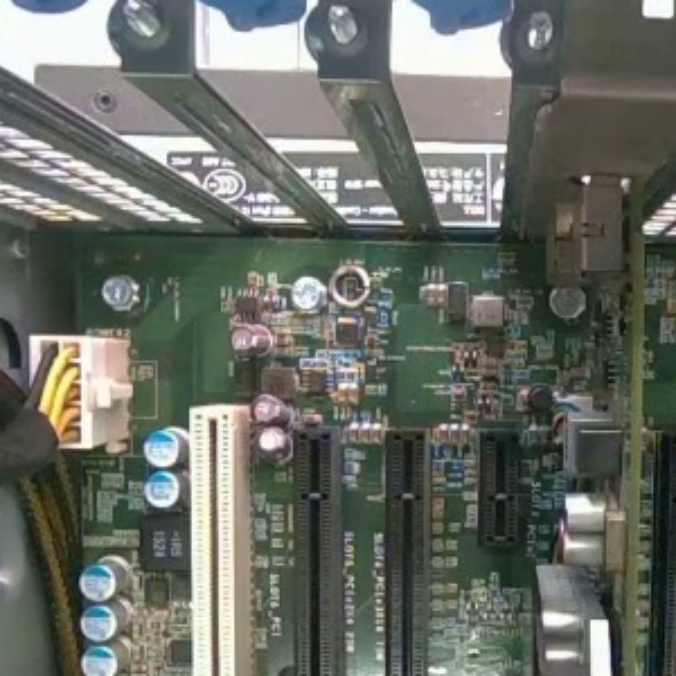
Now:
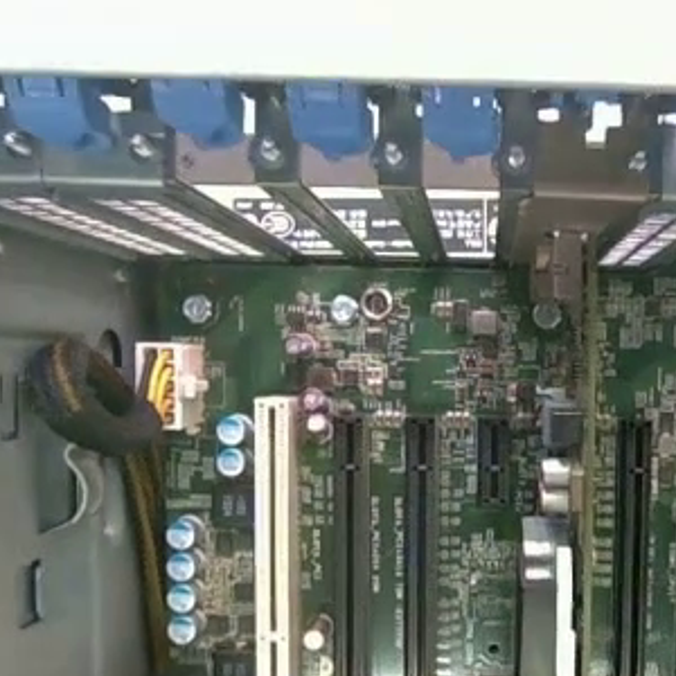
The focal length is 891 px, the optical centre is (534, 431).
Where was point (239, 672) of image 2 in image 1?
out of view
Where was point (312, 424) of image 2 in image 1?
[265, 441]
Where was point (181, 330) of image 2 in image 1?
[101, 320]
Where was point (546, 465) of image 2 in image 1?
[571, 501]
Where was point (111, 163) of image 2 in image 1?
out of view
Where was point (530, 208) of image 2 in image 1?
[554, 121]
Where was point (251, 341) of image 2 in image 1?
[191, 334]
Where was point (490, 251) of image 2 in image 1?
[495, 219]
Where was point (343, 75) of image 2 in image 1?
out of view
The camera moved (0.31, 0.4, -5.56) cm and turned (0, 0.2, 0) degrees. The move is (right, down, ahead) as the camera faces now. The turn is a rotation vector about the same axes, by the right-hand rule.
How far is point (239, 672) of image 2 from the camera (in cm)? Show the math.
In image 1: out of view, so can't triangulate
Depth by eye ≈ 25.7 cm
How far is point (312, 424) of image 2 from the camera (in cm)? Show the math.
In image 1: (265, 441)
Lens distortion: small
With the camera's turn undone = (265, 441) rotated by (0, -0.2, 0) degrees = (262, 441)
Parallax in x = 262 - 312 = -50 px
Pixels from centre = 262 - 534 = -272 px
Depth = (focal length · move right - pixels from centre · move ahead) / parallax = (891 · 0.31 - (-272) · (-5.56)) / (-50) = (276.21 - 1512.32) / (-50) = -1236.11 / (-50) = 24.7 cm
